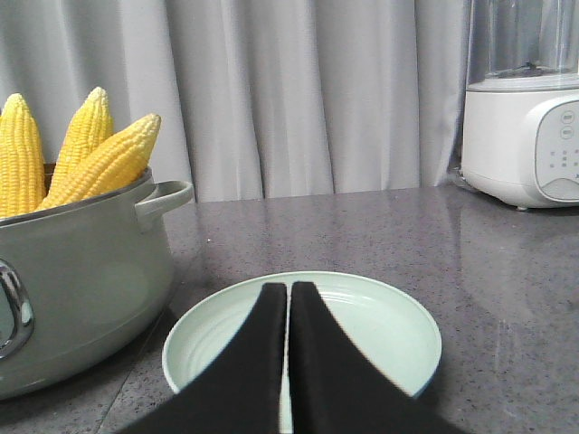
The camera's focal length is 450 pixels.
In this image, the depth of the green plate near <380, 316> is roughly 36.5 cm.
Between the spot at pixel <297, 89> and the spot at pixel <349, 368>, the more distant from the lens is the spot at pixel <297, 89>.
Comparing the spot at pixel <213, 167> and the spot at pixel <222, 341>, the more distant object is the spot at pixel <213, 167>.
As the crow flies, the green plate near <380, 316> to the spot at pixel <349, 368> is 30.2 cm.
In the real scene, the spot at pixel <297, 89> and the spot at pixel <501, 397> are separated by 58.3 cm, point to point.
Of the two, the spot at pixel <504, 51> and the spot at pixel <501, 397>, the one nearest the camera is the spot at pixel <501, 397>.
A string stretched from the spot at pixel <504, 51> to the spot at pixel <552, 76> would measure 10.2 cm.
